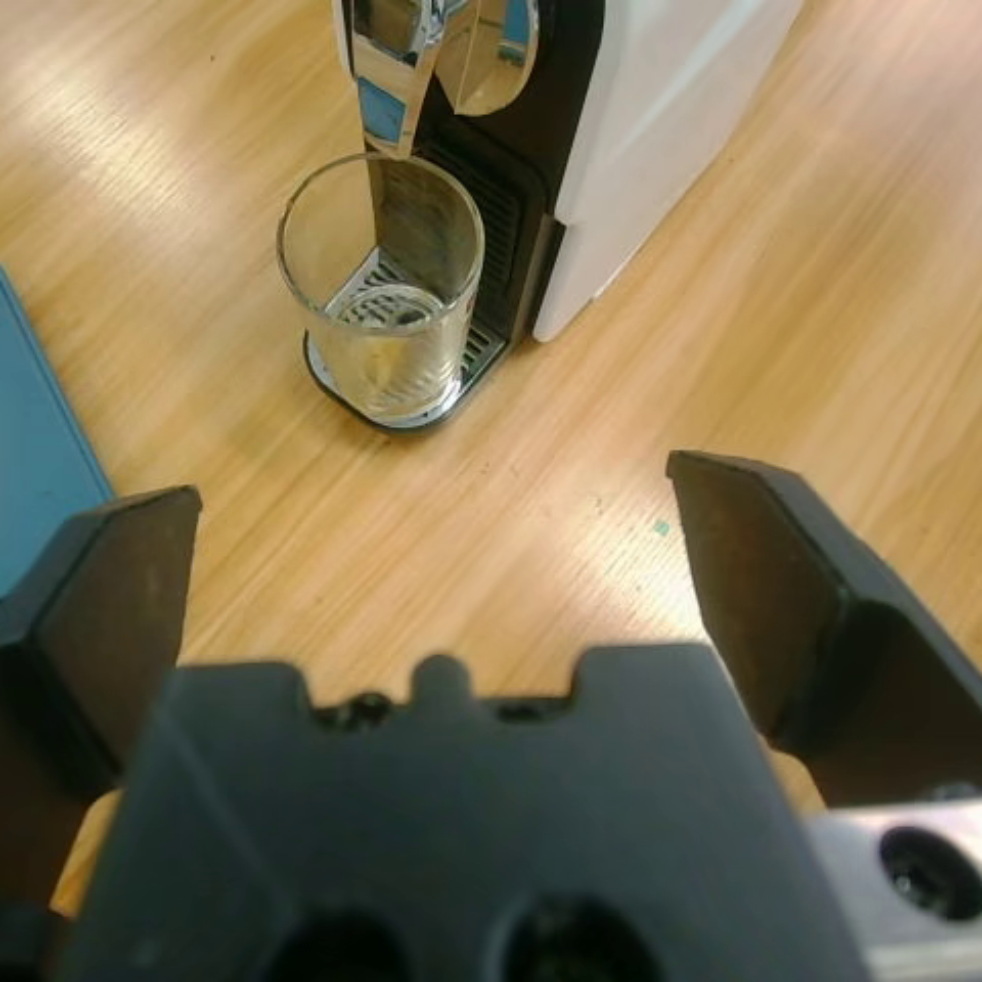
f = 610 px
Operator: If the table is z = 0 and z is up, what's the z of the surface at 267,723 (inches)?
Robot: 9.4
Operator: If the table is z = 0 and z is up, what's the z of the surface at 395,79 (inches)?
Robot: 6.4
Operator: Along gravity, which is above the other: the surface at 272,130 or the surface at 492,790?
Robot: surface at 492,790
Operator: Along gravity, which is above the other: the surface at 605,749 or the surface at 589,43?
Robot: surface at 605,749
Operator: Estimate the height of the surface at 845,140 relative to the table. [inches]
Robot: 0.0
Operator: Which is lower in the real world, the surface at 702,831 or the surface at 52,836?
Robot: surface at 52,836
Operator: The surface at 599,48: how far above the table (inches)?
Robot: 6.8
